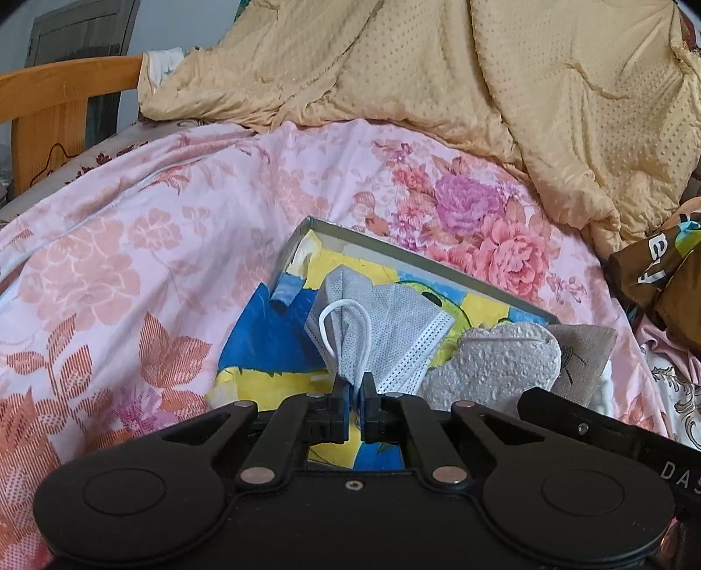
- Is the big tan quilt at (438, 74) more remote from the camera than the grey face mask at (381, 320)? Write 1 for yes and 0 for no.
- 1
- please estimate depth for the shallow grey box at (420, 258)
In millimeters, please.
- That's 353 millimeters.
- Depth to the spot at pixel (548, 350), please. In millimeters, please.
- Estimated at 147 millimeters.
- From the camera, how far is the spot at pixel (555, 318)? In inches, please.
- Roughly 14.8 inches.
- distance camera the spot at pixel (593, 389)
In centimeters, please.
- I'd estimate 16.2 centimeters.
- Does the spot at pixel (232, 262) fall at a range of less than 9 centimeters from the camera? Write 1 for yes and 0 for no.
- 0
